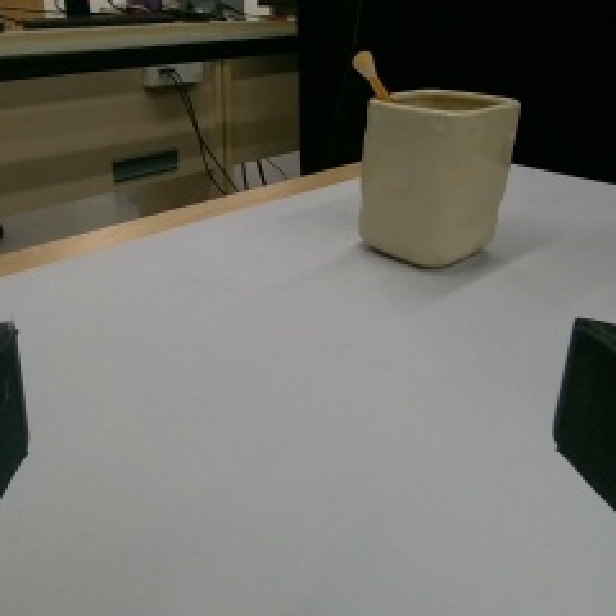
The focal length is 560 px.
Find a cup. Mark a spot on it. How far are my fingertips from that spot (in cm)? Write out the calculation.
Where the fingertips would meet: at (279, 345), depth ≈ 11.4 cm
Cup: at (440, 134), depth ≈ 34.3 cm
Forward = object depth − fingertip depth = 34.3 − 11.4 = 22.9 cm
Right of the fingertips ≈ 11.9 cm
Down from the fingertips ≈ -11.5 cm
Total distance = √(forward² + right² + down²) = √(22.9² + 11.9² + (-11.5)²) = 28.3 cm
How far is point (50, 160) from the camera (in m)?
1.43
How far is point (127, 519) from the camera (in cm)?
20.8
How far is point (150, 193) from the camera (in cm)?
181.1
